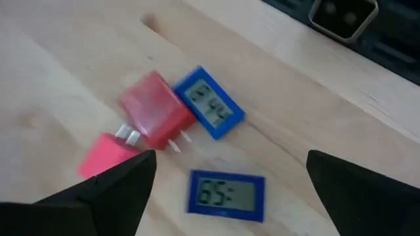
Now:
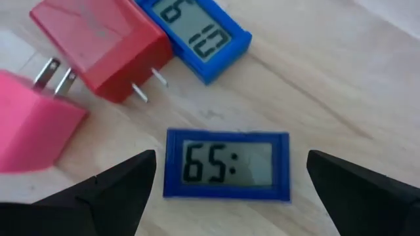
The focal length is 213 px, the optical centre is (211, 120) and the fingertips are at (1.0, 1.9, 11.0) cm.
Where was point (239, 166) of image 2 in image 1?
[232, 196]
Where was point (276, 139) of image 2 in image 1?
[256, 181]
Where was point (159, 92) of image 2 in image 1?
[187, 144]
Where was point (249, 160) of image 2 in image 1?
[239, 193]
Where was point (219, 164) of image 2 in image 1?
[220, 194]
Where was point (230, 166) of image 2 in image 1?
[227, 195]
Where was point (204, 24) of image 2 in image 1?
[215, 103]
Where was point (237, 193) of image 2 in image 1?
[231, 213]
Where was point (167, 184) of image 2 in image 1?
[188, 205]
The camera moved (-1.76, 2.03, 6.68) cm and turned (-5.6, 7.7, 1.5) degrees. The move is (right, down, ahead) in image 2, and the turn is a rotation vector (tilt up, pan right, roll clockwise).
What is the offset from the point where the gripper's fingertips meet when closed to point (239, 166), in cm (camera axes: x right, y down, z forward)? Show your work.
Same point in image 1: (232, 196)
Lens distortion: small
With the camera's turn undone = (232, 196) rotated by (5.6, -7.7, -1.5) degrees = (205, 173)
Shift in x = 205 − 239 = -34 px
Pixels from centre = 205 − 211 = -6 px
Depth = (focal length × move right − pixels from centre × move ahead) ÷ shift = (213 × (-1.76) − (-6) × 6.68) ÷ (-34) = (-374.88 − (-40.08)) ÷ (-34) = -334.8 ÷ (-34) = 9.8 cm
Right of the camera = (x − centre x) × depth ÷ focal length = (239 − 211) × 9.8 ÷ 213 = 1.3 cm
Down from the camera = (y − centre y) × depth ÷ focal length = (166 − 120) × 9.8 ÷ 213 = 2.1 cm
From the fingertips = (right, down, depth) − fingertips = (1.3, 2.1, 9.8) − (1.0, 1.9, 11.0) = (0.3, 0.2, -1.2) cm
Is that point where the fingertips would close? yes
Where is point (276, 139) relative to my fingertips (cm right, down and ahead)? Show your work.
Same point in image 1: (256, 181)
Lens distortion: small
With the camera's turn undone = (256, 181) rotated by (5.6, -7.7, -1.5) degrees = (227, 157)
Shift in x = 227 − 276 = -49 px
Pixels from centre = 227 − 211 = 16 px
Depth = (focal length × move right − pixels from centre × move ahead) ÷ shift = (213 × (-1.76) − 16 × 6.68) ÷ (-49) = (-374.88 − 106.88) ÷ (-49) = -481.76 ÷ (-49) = 9.8 cm
Right of the camera = (x − centre x) × depth ÷ focal length = (276 − 211) × 9.8 ÷ 213 = 3.0 cm
Down from the camera = (y − centre y) × depth ÷ focal length = (139 − 120) × 9.8 ÷ 213 = 0.9 cm
From the fingertips = (right, down, depth) − fingertips = (3.0, 0.9, 9.8) − (1.0, 1.9, 11.0) = (2.0, -1.0, -1.2) cm
Is that point where the fingertips would close? maybe
